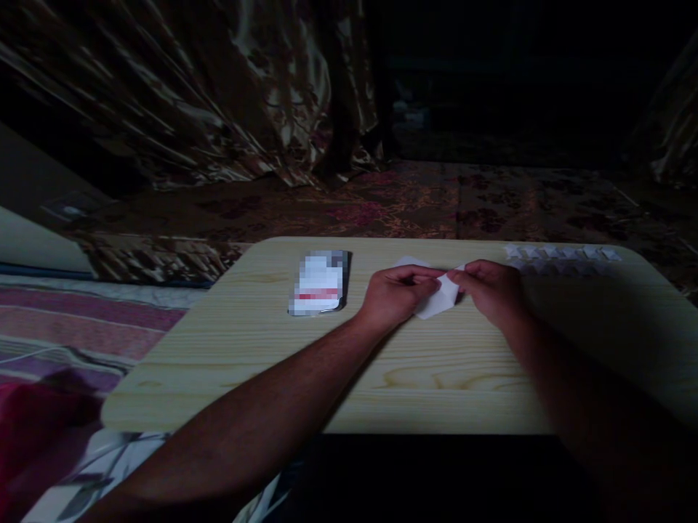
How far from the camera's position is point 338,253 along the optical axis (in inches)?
19.07

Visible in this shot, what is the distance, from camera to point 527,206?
777 mm

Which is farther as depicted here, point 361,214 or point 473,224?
point 361,214

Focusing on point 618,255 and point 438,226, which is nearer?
point 618,255

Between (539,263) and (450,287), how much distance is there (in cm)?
22.5

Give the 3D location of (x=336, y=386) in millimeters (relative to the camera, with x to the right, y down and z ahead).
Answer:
(-12, 176, 261)

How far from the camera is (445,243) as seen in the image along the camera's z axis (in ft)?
1.460

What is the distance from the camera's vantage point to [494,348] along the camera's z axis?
261 millimetres

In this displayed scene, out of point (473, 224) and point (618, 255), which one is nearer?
point (618, 255)

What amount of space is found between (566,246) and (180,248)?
3.830 feet

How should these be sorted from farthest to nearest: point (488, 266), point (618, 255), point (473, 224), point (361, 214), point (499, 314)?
point (361, 214), point (473, 224), point (618, 255), point (488, 266), point (499, 314)

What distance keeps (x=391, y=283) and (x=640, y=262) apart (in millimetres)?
513

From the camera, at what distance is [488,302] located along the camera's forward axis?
0.750 ft

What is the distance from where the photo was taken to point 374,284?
0.938 feet

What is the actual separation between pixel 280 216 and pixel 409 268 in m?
0.810

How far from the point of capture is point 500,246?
0.398m

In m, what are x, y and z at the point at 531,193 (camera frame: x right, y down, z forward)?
(0.795, -0.416, 0.843)

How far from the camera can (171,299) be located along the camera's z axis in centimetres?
94.1

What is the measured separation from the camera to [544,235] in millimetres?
628

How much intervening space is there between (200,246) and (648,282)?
1.202 meters

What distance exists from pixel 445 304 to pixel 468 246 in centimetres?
20.8

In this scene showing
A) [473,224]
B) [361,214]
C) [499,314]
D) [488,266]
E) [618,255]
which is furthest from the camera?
[361,214]

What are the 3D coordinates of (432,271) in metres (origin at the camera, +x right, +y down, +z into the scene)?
(0.104, 0.018, 0.284)
